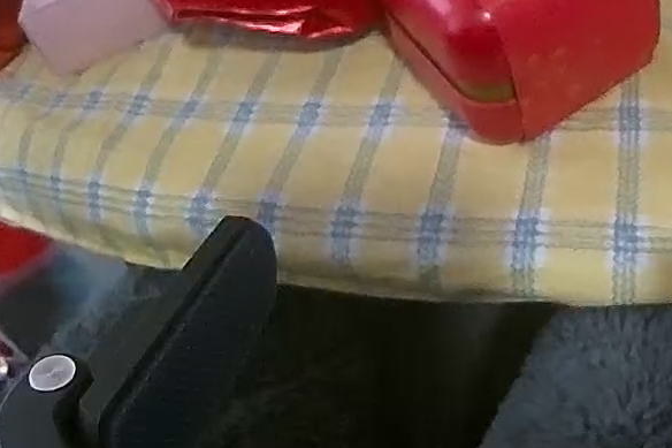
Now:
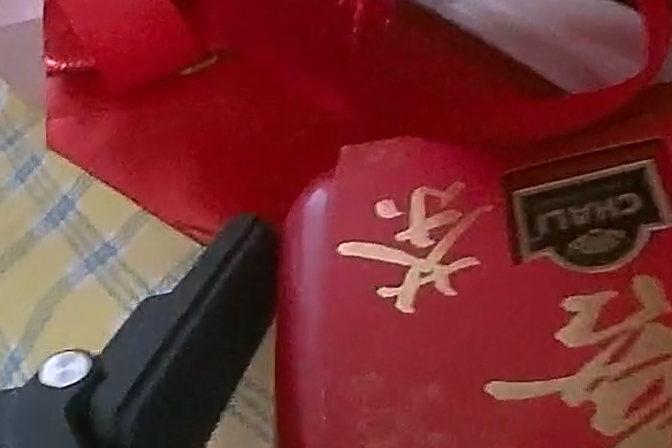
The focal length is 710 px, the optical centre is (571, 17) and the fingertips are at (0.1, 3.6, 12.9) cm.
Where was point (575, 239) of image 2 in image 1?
out of view
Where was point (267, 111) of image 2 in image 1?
out of view
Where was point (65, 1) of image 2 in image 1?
out of view
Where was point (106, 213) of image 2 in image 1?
[180, 84]
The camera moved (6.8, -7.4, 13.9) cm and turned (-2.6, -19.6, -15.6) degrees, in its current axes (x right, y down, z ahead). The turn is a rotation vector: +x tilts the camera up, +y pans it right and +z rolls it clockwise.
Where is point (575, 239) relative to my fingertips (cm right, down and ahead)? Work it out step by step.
Match in image 1: out of view, so can't triangulate
Depth by eye ~ 8.8 cm
Right of the camera = (x - centre x) * depth / focal length = (575 - 571) * 8.8 / 710 = 0.0 cm
Down from the camera = (y - centre y) * depth / focal length = (239 - 17) * 8.8 / 710 = 2.8 cm
From the fingertips = (right, down, depth) - fingertips = (0.0, 2.8, 8.8) - (0.1, 3.6, 12.9) = (-0.1, -0.8, -4.1) cm
Between the fingers? no
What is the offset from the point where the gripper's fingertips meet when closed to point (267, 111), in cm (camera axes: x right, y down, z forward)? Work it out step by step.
Match in image 1: out of view, so can't triangulate
Depth by eye ~ 15.0 cm
Right of the camera ~ -6.9 cm
Down from the camera ~ 2.1 cm
From the fingertips = (right, down, depth) - fingertips = (-6.9, 2.1, 15.0) - (0.1, 3.6, 12.9) = (-7.0, -1.5, 2.1) cm
Between the fingers? no
